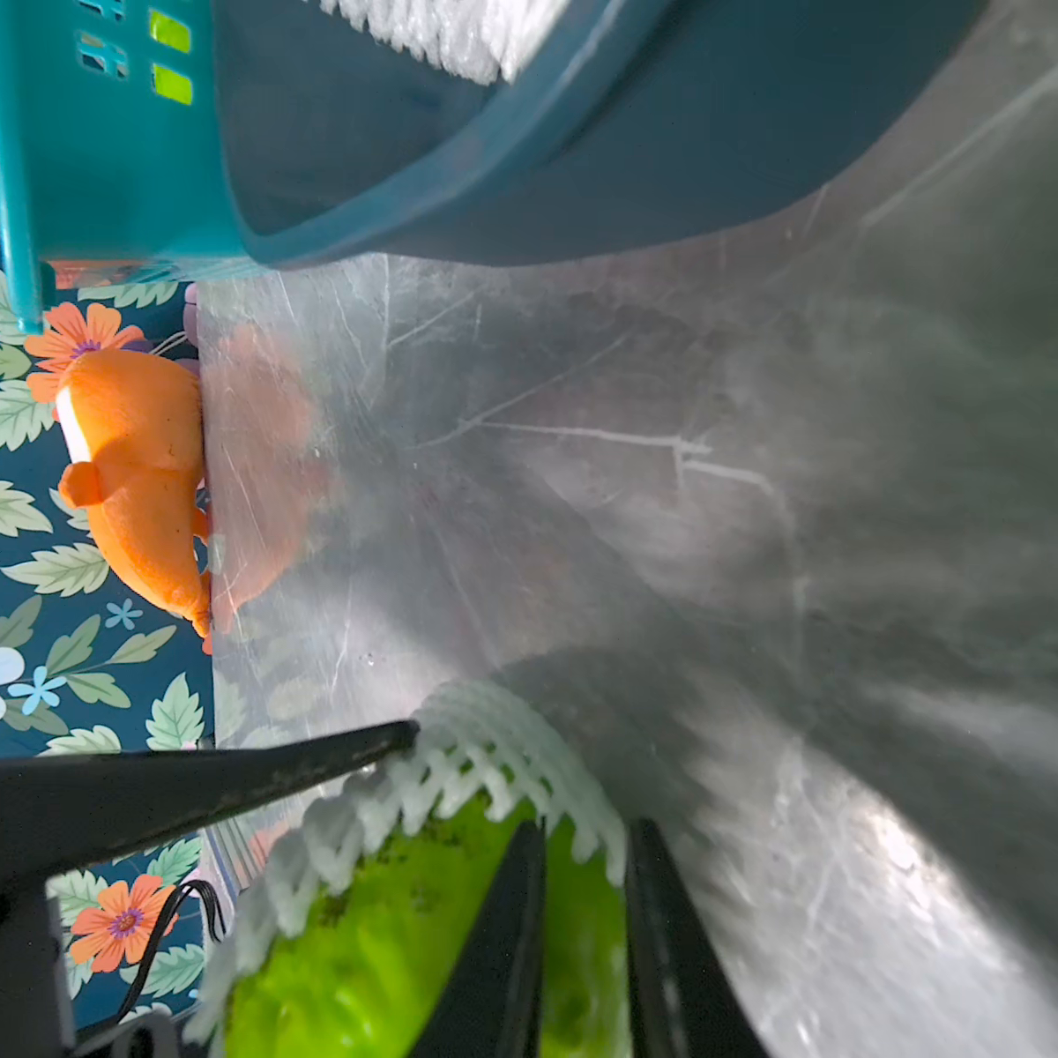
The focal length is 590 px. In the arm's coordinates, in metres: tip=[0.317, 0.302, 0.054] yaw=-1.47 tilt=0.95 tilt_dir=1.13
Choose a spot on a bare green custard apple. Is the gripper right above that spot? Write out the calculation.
Bare green custard apple: pixel (331, 964)
Spot straight below the gripper: (734, 772)
Offset right in the image ≈ -0.027 m
Offset up in the image ≈ -0.019 m
Image right, in the arm's axes = (cos(yaw), sin(yaw)) = (cos(-1.47), sin(-1.47)) = (0.101, -0.995)
Image up, in the arm's axes = (-sin(yaw), cos(yaw)) = (0.995, 0.101)
Move = offset right · image right + offset up · image up = -0.027 · (0.101, -0.995) + (-0.019) · (0.995, 0.101) = (-0.022, 0.025) m
Goal = tip + move = (0.317, 0.302) + (-0.022, 0.025) = (0.295, 0.327) m
Length of the move = √((-0.022)² + 0.025²) = 0.033 m
Lined up (within 0.02 m)? 0.033 ≥ 0.02, so no
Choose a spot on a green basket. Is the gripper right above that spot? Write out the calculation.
Green basket: pixel (96, 71)
Spot straight below the gripper: (734, 772)
Offset right in the image ≈ -0.093 m
Offset up in the image ≈ 0.137 m
Image right, in the arm's axes = (cos(yaw), sin(yaw)) = (cos(-1.47), sin(-1.47)) = (0.101, -0.995)
Image up, in the arm's axes = (-sin(yaw), cos(yaw)) = (0.995, 0.101)
Move = offset right · image right + offset up · image up = -0.093 · (0.101, -0.995) + 0.137 · (0.995, 0.101) = (0.127, 0.106) m
Goal = tip + move = (0.317, 0.302) + (0.127, 0.106) = (0.444, 0.408) m
Length of the move = √(0.127² + 0.106²) = 0.165 m
Lined up (within 0.02 m)? 0.165 ≥ 0.02, so no
